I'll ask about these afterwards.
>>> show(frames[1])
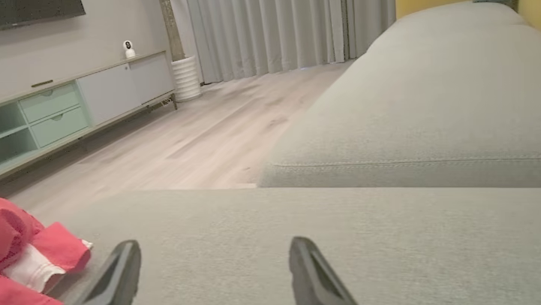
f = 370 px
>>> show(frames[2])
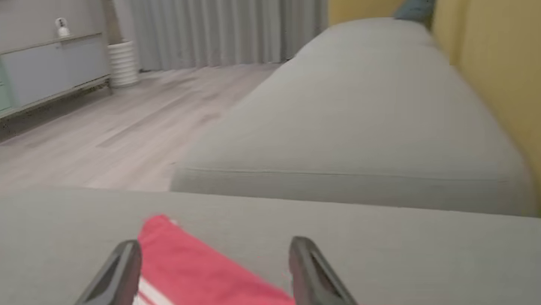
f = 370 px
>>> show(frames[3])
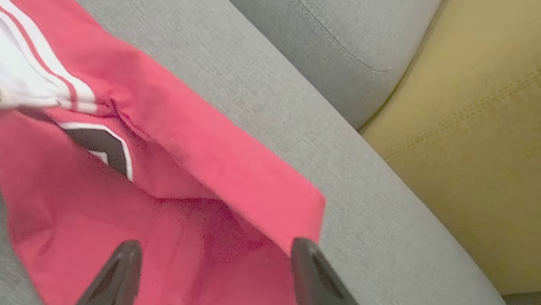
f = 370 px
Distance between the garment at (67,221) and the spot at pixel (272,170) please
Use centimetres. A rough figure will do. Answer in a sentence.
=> The actual distance between the garment at (67,221) and the spot at pixel (272,170) is close to 11 cm.
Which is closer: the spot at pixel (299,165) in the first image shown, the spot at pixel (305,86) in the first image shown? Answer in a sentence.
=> Of the two, the spot at pixel (299,165) in the first image shown and the spot at pixel (305,86) in the first image shown, the one nearest the camera is the spot at pixel (299,165) in the first image shown.
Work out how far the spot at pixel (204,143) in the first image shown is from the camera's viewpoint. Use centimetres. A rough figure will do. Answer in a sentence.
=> The estimated depth of the spot at pixel (204,143) in the first image shown from the camera is 210 cm.
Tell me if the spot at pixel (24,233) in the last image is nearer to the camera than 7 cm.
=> no
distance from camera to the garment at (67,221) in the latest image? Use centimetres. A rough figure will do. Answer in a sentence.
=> Seen from the camera, the garment at (67,221) in the latest image lies at a depth of 18 cm.
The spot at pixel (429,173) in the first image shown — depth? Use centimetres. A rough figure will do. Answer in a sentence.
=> The spot at pixel (429,173) in the first image shown appears at a camera distance of 55 cm.
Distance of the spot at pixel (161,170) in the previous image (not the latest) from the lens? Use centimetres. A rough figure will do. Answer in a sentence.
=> From the lens, the spot at pixel (161,170) in the previous image (not the latest) is about 150 cm away.
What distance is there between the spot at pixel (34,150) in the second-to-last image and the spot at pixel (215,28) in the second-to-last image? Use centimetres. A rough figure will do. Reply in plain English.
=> Straight-line distance, the spot at pixel (34,150) in the second-to-last image to the spot at pixel (215,28) in the second-to-last image: 242 cm.
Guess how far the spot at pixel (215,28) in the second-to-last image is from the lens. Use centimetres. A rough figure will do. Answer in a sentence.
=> The spot at pixel (215,28) in the second-to-last image is at a depth of 388 cm.
